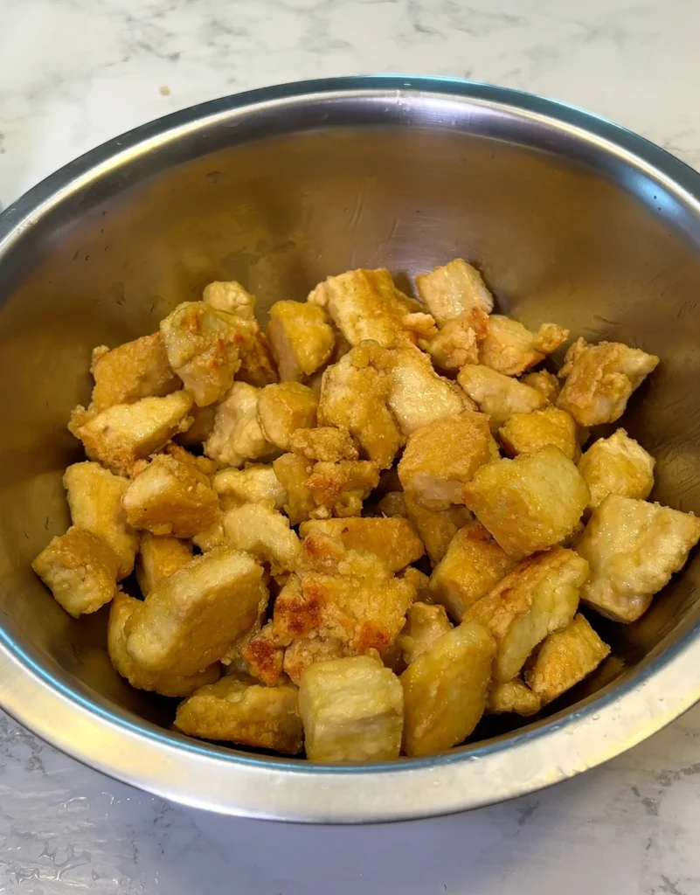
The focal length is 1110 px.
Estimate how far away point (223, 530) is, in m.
0.377
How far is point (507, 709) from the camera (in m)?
0.328
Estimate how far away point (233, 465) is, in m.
0.404
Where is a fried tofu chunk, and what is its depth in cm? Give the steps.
Position in the image: (196, 612)
Edge pixels: (135, 661), (257, 564)
Apparent span = √((257 − 135)² + (661 − 564)²) = 156 px
True span ≈ 4.6 cm
Distance from the camera = focal length × true span / apparent span = 1110 × 4.6 / 156 = 32.7 cm
